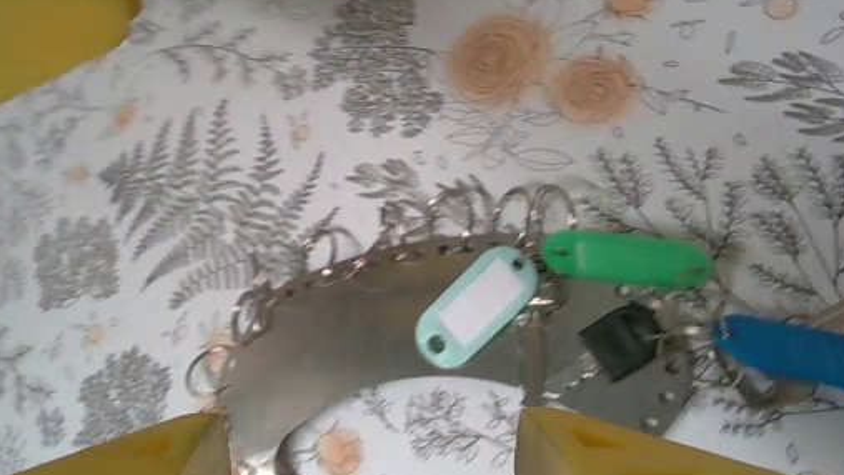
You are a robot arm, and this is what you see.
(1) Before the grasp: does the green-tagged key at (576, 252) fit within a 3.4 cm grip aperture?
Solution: Yes
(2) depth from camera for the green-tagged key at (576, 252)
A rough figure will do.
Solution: Looks like 20 cm.
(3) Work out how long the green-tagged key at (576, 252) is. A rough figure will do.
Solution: About 5 cm, I think.
